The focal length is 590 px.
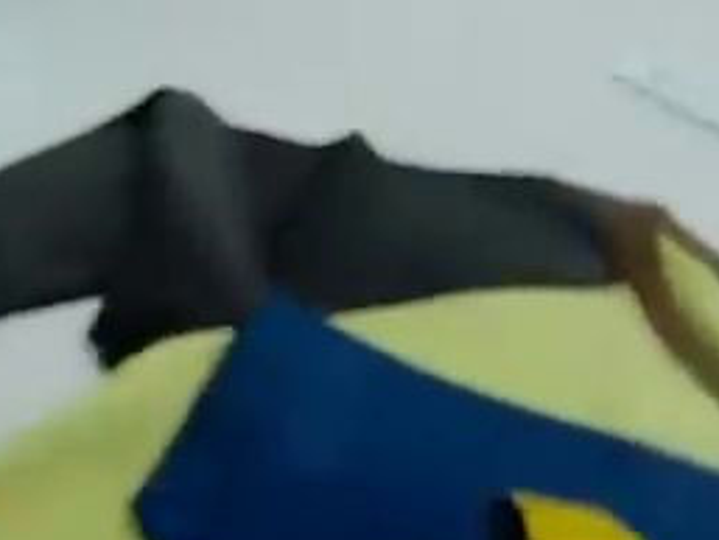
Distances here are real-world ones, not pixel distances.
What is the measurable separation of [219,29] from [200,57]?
0.040 meters

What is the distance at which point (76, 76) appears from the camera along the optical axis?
31.5 centimetres

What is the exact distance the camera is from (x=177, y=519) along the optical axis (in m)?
0.151

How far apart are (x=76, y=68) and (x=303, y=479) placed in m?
0.295

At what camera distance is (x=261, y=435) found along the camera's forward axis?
17.0cm

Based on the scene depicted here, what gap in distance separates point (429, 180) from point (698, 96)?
8.29 inches

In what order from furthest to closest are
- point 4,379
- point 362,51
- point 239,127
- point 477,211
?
1. point 362,51
2. point 239,127
3. point 477,211
4. point 4,379

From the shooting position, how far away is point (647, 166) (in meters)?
0.270

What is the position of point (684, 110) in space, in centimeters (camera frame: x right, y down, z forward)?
(20.1, -8.7, 30.7)

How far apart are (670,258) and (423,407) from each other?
0.409 feet

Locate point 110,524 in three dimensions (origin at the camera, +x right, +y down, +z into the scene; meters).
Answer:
(-0.068, 0.076, 0.148)

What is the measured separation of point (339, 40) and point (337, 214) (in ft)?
0.512

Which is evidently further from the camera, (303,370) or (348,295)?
(348,295)

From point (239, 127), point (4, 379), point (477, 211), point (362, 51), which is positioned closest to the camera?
point (4, 379)

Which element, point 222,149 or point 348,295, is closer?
point 348,295

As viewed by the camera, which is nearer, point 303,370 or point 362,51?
point 303,370

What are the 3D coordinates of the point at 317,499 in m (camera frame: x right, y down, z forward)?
(-0.009, 0.065, 0.158)

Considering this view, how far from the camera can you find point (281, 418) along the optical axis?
17.4cm

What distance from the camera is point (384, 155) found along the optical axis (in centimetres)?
26.7

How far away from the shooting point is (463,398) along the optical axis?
0.182 m

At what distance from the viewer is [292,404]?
17.8 cm

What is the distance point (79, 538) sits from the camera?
0.144 m

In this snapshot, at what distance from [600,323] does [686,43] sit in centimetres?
29.1
